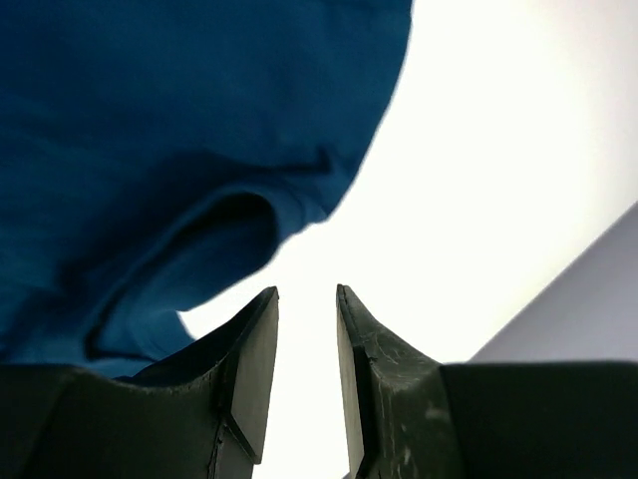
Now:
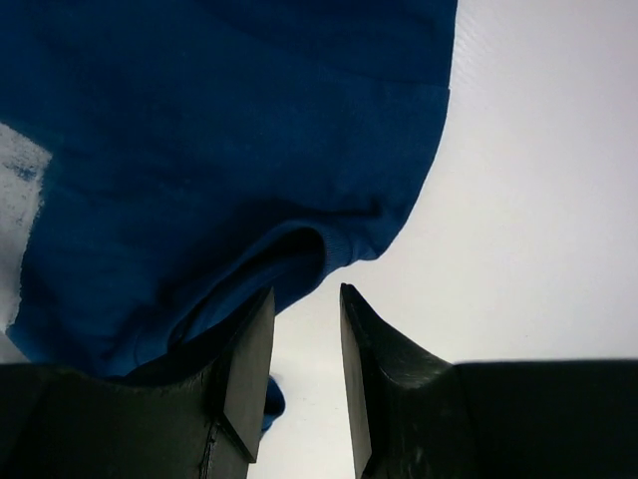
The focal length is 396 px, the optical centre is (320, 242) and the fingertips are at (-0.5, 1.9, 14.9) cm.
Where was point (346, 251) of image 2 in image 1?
[298, 216]
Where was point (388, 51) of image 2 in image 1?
out of view
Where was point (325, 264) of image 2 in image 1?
[277, 234]
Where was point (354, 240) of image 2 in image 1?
[304, 201]
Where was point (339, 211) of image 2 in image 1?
[282, 165]
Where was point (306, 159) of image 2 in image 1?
[243, 103]
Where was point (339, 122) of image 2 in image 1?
[284, 56]
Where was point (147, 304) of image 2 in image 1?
[45, 293]
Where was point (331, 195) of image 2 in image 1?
[272, 146]
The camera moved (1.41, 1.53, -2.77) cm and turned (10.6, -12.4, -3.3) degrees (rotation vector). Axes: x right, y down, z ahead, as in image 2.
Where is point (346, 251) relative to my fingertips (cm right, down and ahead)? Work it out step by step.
Match in image 1: (298, 216)
Lens distortion: small
With the camera's turn undone = (298, 216) rotated by (-10.6, 12.4, 3.3) degrees = (384, 291)
Shift in y = 291 - 251 = 40 px
Pixels from centre = 291 - 242 = 49 px
Depth = (focal length × move down - pixels from centre × move ahead) / shift = (396 × 1.53 - 49 × (-2.77)) / 40 = (605.88 - (-135.73)) / 40 = 741.61 / 40 = 18.5 cm
Right of the camera = (x - centre x) × depth / focal length = (346 - 320) × 18.5 / 396 = 1.2 cm
Down from the camera = (y - centre y) × depth / focal length = (251 - 242) × 18.5 / 396 = 0.4 cm
Offset = (right, down, depth) - fingertips = (1.2, 0.4, 18.5) - (-0.5, 1.9, 14.9) = (1.7, -1.5, 3.6) cm
Between the fingers? no
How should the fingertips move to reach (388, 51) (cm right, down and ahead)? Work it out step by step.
Match in image 1: out of view, so can't triangulate
Depth by eye ≈ 17.5 cm
Right of the camera = (x - centre x) × depth / focal length = (388 - 320) × 17.5 / 396 = 3.0 cm
Down from the camera = (y - centre y) × depth / focal length = (51 - 242) × 17.5 / 396 = -8.4 cm
Offset = (right, down, depth) - fingertips = (3.0, -8.4, 17.5) - (-0.5, 1.9, 14.9) = (3.5, -10.3, 2.6) cm
Between the fingers? no
